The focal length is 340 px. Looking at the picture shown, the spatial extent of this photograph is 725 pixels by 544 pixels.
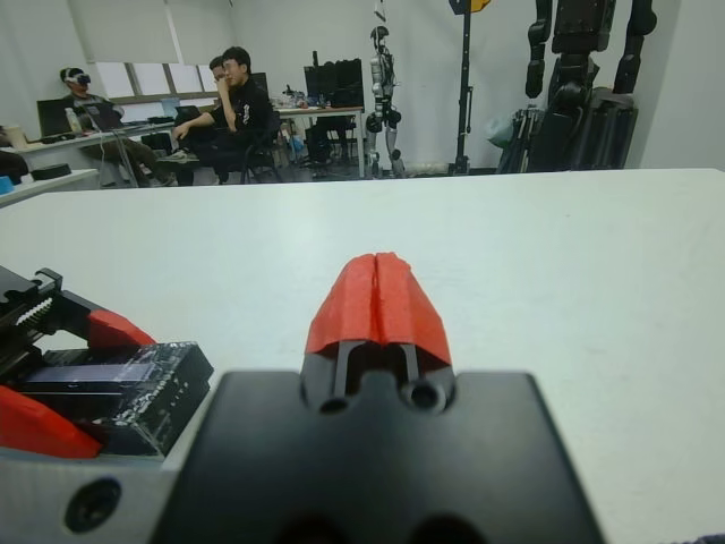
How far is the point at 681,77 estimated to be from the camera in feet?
5.566

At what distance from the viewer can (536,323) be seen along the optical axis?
0.228 metres

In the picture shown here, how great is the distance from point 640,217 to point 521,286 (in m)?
0.227

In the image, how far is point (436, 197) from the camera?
1.582 ft

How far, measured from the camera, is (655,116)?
188.2cm

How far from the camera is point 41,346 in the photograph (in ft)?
0.775

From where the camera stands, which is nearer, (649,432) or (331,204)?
(649,432)

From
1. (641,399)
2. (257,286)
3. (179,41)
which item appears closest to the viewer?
(641,399)

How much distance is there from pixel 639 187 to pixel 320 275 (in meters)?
0.474

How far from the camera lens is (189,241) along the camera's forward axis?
0.392m

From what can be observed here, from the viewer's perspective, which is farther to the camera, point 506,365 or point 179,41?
point 179,41

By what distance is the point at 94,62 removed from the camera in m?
2.996

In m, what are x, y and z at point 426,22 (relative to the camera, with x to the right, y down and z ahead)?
(0.415, -2.131, 2.637)

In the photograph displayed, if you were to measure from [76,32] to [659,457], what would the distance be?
448.1 centimetres

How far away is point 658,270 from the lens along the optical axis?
27.7 cm

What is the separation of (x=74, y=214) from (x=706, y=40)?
255.7 centimetres

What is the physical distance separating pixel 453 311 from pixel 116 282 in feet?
1.009

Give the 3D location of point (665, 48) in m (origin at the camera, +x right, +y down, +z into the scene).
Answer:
(1.562, -1.312, 1.740)

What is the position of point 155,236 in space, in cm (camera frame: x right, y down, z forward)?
(-26.7, -7.0, 41.4)

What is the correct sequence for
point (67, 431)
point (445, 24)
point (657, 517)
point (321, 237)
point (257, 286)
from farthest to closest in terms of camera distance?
point (445, 24), point (321, 237), point (257, 286), point (67, 431), point (657, 517)

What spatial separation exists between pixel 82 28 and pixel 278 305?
169.08 inches

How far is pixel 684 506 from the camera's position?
126 millimetres

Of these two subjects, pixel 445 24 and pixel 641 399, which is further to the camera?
pixel 445 24
